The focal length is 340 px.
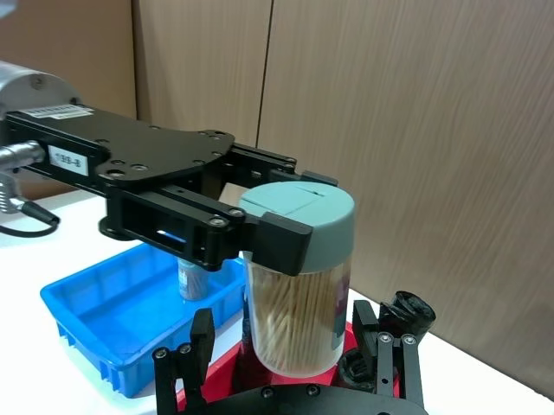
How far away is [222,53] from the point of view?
0.660 m

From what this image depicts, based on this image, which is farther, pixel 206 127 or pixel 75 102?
pixel 206 127

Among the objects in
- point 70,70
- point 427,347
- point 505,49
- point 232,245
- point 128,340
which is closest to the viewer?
point 232,245

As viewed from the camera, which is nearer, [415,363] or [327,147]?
[415,363]

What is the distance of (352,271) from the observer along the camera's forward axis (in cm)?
62.6

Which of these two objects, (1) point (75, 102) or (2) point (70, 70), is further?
(2) point (70, 70)

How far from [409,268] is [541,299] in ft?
0.567

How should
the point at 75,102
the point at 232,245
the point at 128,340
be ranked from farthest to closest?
the point at 128,340, the point at 75,102, the point at 232,245

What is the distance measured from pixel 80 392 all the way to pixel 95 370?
0.097 ft

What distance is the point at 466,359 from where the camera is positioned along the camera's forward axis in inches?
20.62

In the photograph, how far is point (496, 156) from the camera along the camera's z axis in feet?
1.429

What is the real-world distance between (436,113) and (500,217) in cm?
16.4

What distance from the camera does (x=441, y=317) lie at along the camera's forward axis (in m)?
0.547

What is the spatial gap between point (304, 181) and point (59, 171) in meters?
0.115

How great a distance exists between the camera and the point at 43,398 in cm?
38.4

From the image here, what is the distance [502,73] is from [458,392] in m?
0.424

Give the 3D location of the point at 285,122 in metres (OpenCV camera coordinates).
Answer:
(0.018, -0.157, 0.623)

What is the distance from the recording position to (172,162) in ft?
0.461

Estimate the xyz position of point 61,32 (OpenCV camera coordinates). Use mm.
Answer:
(-432, -357, 684)

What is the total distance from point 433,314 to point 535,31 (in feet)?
1.099

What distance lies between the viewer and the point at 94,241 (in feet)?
2.143

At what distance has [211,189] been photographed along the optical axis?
16.1 centimetres

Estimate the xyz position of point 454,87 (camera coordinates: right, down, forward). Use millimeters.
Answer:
(234, -157, 441)
